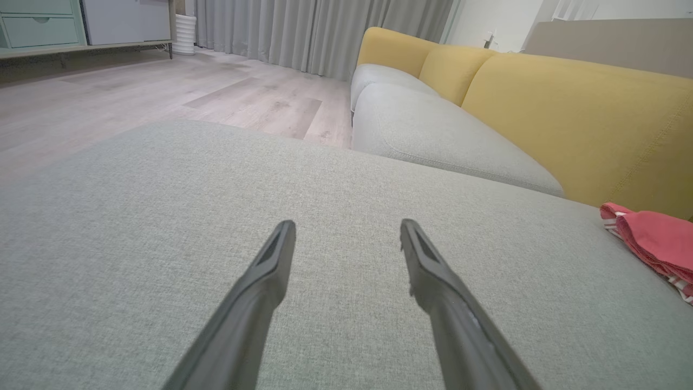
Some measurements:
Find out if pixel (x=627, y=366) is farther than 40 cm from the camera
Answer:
nope
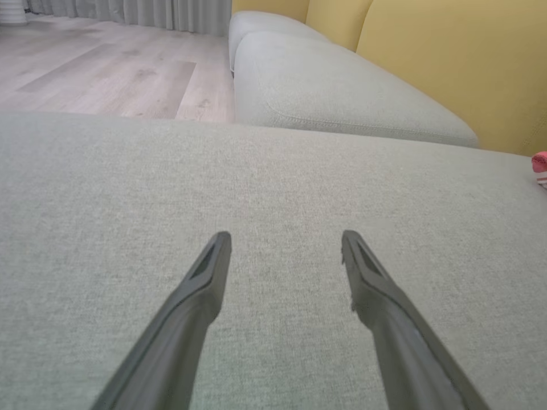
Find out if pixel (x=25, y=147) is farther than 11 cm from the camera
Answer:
yep
